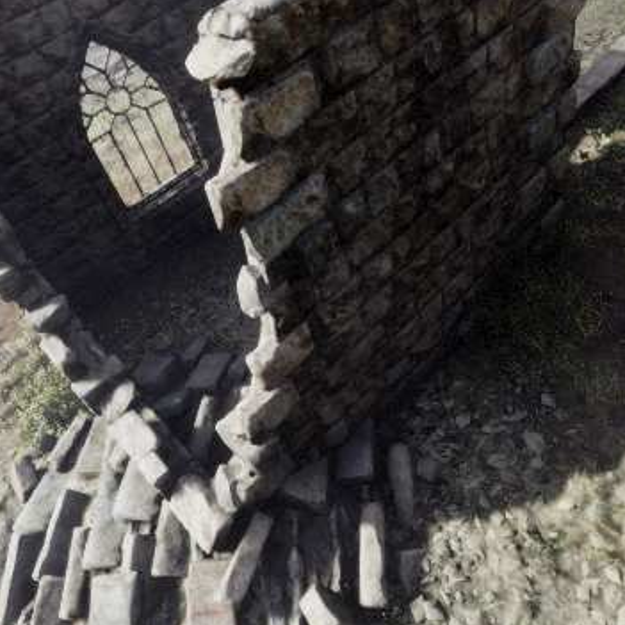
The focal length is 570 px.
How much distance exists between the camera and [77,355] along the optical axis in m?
6.68

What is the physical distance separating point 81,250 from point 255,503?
18.6ft

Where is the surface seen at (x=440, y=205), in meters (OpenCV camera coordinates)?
(1.26, -1.07, 5.54)

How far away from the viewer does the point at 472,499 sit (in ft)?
19.9

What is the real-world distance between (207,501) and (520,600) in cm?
290

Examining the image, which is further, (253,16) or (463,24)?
(463,24)

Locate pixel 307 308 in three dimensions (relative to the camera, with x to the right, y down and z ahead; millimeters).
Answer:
(-47, -53, 4825)

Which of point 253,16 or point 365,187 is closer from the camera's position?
point 253,16

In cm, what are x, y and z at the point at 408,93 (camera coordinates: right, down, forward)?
(77, -177, 441)

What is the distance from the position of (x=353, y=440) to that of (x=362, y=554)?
1.18m

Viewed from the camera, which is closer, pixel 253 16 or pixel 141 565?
pixel 253 16

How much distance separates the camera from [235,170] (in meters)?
3.64

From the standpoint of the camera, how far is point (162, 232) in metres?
10.2

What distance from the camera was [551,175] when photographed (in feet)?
22.6

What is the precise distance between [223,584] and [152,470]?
3.94 ft

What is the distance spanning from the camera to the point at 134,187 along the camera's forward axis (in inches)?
512

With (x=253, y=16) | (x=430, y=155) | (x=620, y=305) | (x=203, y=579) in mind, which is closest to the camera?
(x=253, y=16)

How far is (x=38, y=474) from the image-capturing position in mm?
7476

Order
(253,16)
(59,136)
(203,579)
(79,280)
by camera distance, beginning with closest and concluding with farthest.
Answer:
1. (253,16)
2. (203,579)
3. (59,136)
4. (79,280)

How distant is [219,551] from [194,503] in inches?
20.6

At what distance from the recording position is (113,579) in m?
5.56

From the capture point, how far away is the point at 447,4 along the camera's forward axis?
4.23 m

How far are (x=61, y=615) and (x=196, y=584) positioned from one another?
1.39 meters
